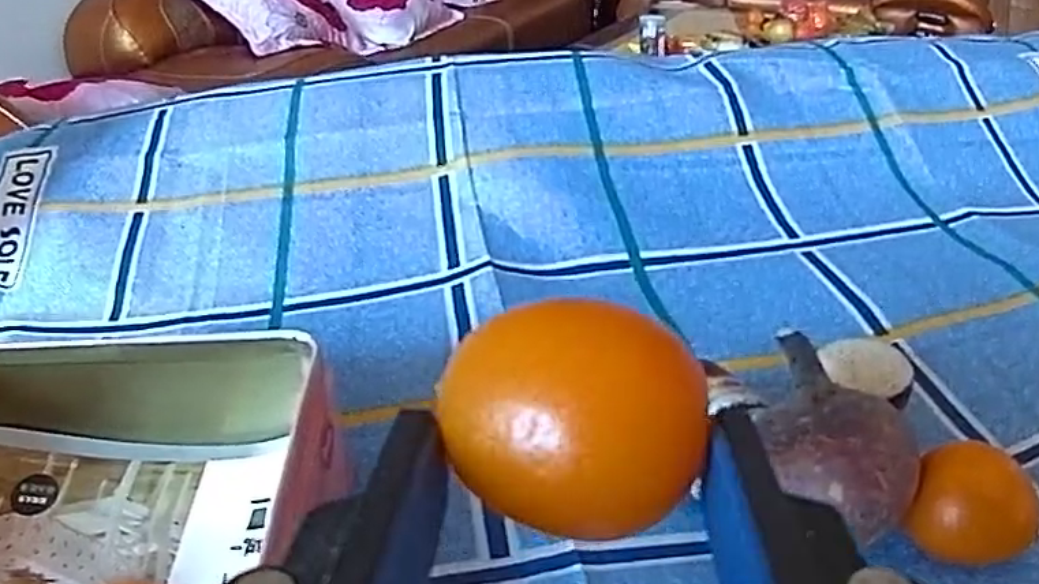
**Question:** With equal real widths, which would appear wider in the image: the purplish fruit at (834, 460) or the orange at (572, 416)?
**Answer:** the orange

**Question:** If the image were mirrored left to right before planning, on which side, left or right, would the purplish fruit at (834, 460) appear?
**Answer:** left

**Question:** To guard the purplish fruit at (834, 460) against a sideways collision with the orange at (572, 416), on which side of the purplish fruit at (834, 460) should a bumper go, right or left?
**Answer:** left

